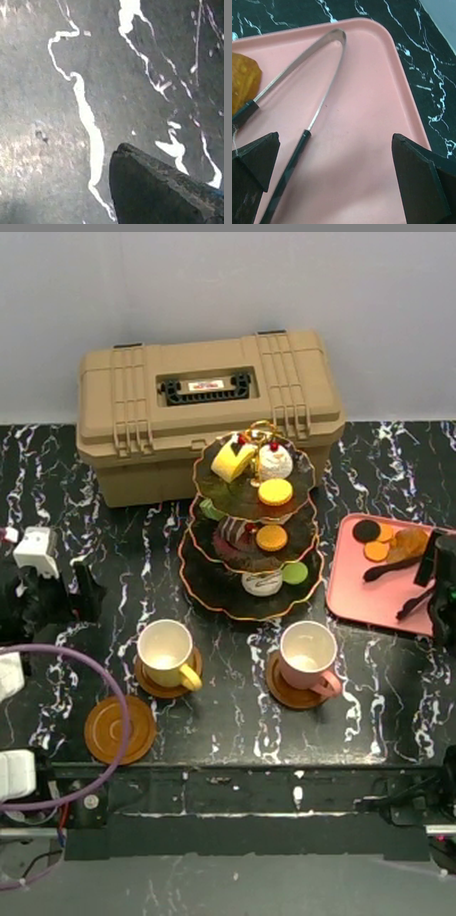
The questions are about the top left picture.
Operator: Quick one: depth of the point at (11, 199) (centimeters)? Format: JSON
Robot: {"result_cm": 19.5}
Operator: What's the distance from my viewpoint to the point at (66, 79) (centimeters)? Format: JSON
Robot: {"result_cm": 21.9}
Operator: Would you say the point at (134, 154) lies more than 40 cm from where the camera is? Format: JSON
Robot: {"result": false}
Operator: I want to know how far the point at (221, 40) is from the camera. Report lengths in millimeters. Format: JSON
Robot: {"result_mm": 260}
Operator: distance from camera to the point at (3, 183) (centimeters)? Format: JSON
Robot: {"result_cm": 19.5}
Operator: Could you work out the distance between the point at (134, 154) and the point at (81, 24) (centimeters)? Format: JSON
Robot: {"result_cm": 10.3}
